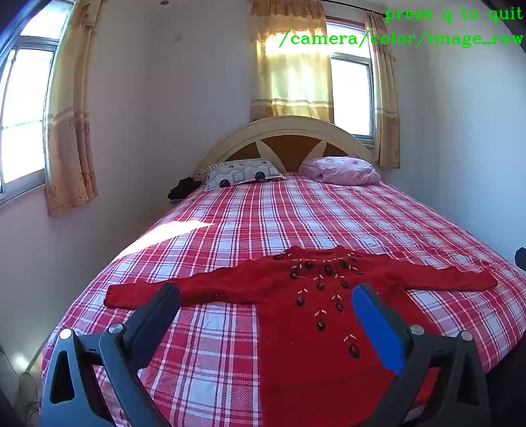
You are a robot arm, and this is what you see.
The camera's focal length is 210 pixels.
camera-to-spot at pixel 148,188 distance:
6.1 feet
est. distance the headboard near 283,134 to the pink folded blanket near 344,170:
2.2 feet
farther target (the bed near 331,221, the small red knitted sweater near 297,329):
the bed
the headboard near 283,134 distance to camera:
6.0 feet
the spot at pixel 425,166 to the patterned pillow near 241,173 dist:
6.8 feet
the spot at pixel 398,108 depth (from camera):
5.4 feet
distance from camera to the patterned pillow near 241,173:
4.9 feet
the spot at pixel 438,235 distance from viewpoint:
2.2 feet
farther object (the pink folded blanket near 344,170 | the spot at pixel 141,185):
the spot at pixel 141,185
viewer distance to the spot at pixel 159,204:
6.7 feet
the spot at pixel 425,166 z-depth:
6.0 feet
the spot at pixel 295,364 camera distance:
0.9 feet
